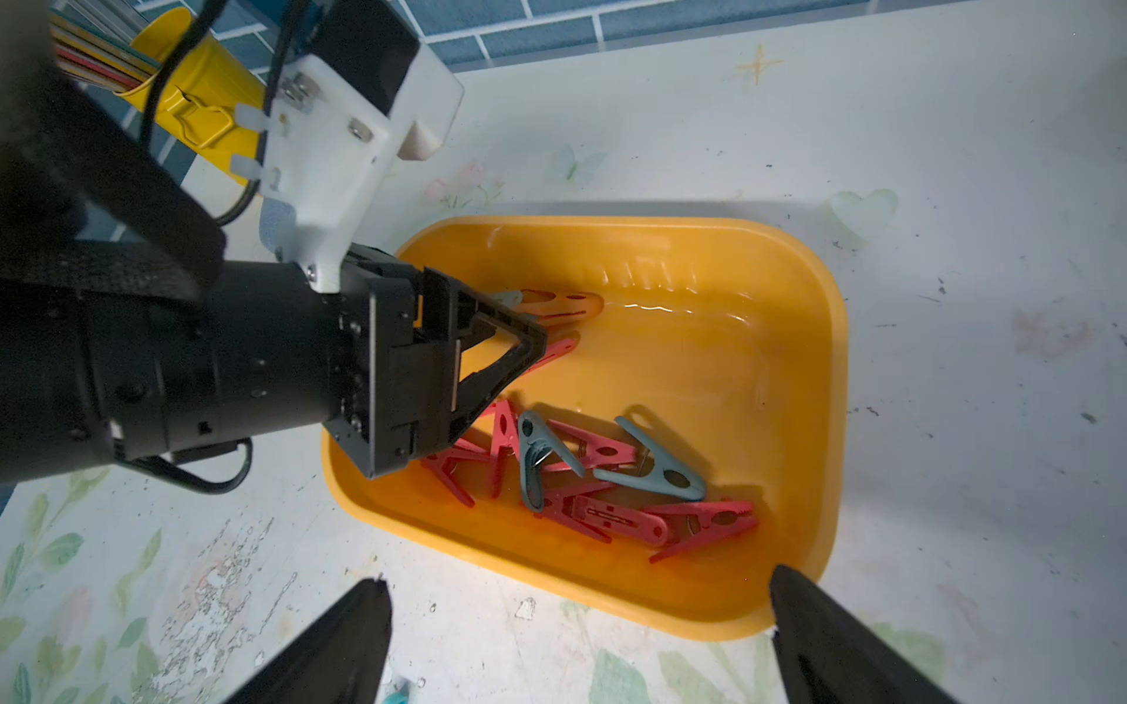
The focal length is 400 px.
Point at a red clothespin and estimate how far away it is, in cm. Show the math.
Pixel: (628, 521)
Endpoints: (572, 505), (669, 534)
Apparent span = √((669 − 572)² + (534 − 505)²) = 101 px
Real span ≈ 5.3 cm
Depth = focal length × real span ÷ apparent span = 400 × 5.3 ÷ 101 = 21.0 cm
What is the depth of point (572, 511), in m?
0.219
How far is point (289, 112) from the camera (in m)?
0.122
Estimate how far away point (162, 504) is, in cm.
33.4
